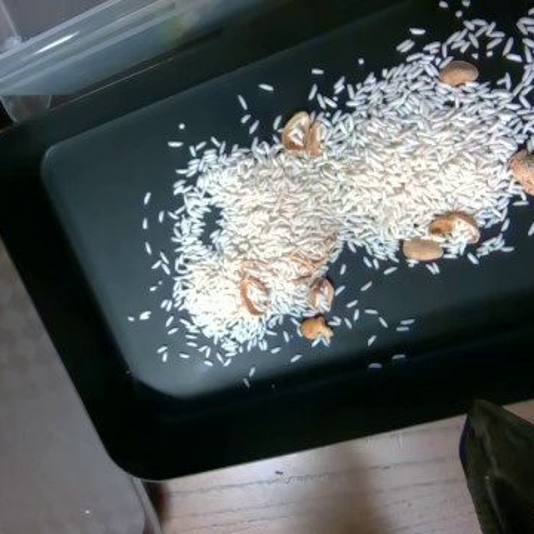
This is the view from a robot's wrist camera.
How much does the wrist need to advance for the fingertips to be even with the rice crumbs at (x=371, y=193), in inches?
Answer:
5.9 inches
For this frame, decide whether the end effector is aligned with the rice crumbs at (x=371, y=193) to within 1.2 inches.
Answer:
Nope
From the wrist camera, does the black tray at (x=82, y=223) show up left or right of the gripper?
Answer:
Left
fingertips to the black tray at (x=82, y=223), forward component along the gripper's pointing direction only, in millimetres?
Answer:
166 millimetres
